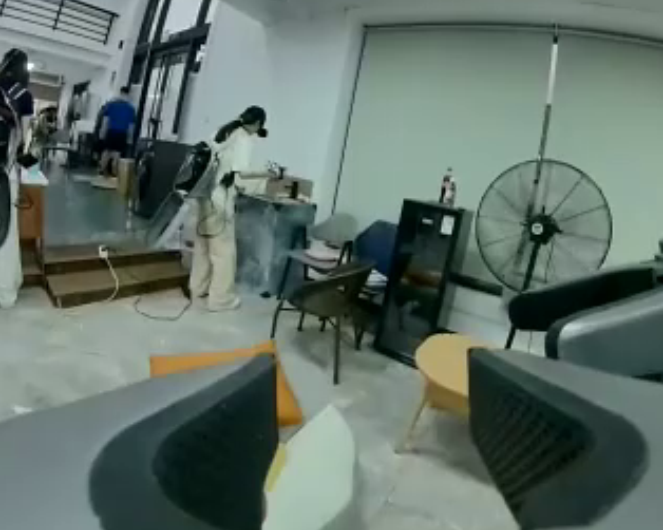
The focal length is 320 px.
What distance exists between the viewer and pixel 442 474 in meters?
1.218

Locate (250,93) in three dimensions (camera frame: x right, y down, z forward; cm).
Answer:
(-92.7, -181.9, 313.4)

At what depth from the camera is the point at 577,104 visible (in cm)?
166.0

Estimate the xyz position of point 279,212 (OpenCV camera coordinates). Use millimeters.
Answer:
(-402, -398, 2442)

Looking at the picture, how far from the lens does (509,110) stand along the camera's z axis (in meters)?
1.945

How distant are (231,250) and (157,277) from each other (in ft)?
2.115

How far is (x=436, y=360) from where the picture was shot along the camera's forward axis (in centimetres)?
128.3

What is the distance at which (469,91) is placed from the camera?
6.813ft

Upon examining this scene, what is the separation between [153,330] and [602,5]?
356.6 cm

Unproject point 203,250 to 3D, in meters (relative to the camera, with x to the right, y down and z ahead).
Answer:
(-0.925, -0.088, 2.288)

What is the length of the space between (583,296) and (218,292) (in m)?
2.348

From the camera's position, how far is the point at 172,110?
179.97 inches

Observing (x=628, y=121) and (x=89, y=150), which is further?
(x=89, y=150)

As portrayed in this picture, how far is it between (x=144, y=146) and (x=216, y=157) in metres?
1.553

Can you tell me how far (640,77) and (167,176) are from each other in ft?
13.647

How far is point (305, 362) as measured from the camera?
6.205 ft

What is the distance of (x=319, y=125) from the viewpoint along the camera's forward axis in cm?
267.7

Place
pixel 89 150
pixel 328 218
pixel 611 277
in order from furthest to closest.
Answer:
pixel 89 150
pixel 328 218
pixel 611 277

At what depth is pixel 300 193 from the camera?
286.0 cm

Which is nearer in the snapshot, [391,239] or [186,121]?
[391,239]

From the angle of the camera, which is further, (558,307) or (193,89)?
(193,89)

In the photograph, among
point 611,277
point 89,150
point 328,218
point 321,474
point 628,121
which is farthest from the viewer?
point 89,150

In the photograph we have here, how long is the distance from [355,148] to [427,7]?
1.356 metres
